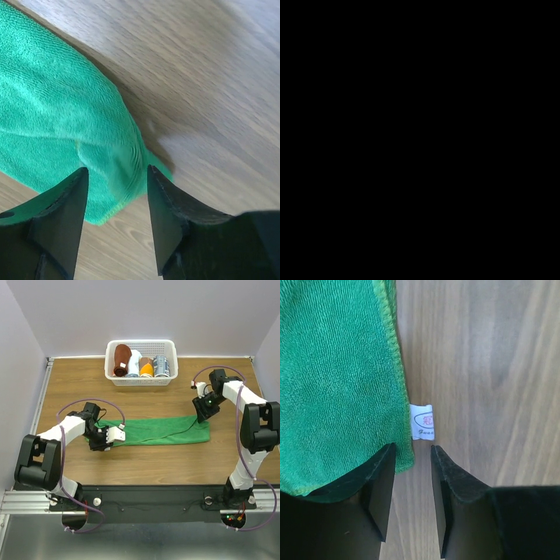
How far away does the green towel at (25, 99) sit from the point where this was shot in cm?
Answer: 15.2
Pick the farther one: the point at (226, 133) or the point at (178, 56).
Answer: point at (226, 133)
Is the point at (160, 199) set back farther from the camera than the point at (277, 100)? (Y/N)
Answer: N.
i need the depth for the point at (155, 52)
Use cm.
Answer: 13.6
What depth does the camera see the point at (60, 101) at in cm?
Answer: 14.4
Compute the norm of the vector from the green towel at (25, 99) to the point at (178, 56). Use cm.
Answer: 10.4
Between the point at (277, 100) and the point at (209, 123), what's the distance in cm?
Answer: 4.0
